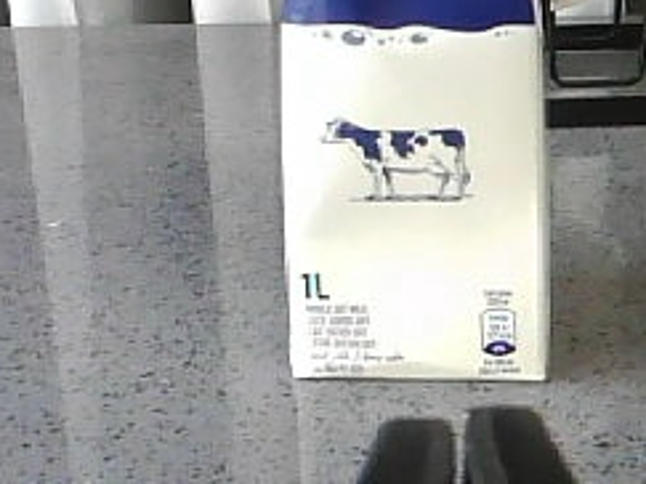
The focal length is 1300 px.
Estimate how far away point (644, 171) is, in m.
0.53
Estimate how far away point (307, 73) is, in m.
0.34
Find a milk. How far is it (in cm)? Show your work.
Position in the image: (421, 17)
Edges: (284, 11), (536, 7)
Size in pixels = √((536 − 284)² + (11 − 7)²) = 252 px
True size ≈ 6.4 cm
Distance from the camera = focal length × true size ÷ size in pixels = 1300 × 6.4 ÷ 252 = 33.0 cm
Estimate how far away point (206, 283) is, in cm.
44.3
